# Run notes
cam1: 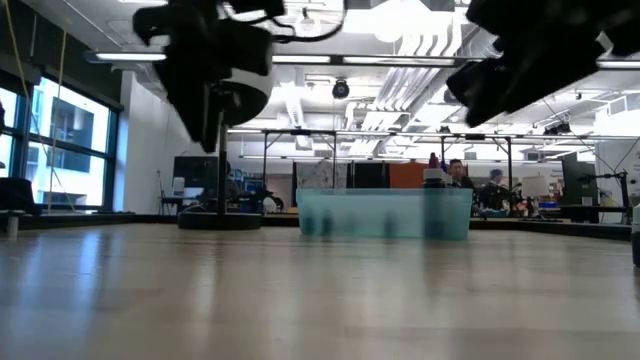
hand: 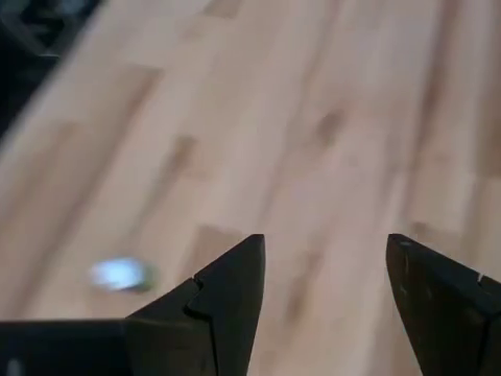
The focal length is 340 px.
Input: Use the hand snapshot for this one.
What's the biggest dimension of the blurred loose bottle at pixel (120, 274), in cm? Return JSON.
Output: {"estimate_cm": 4.4}
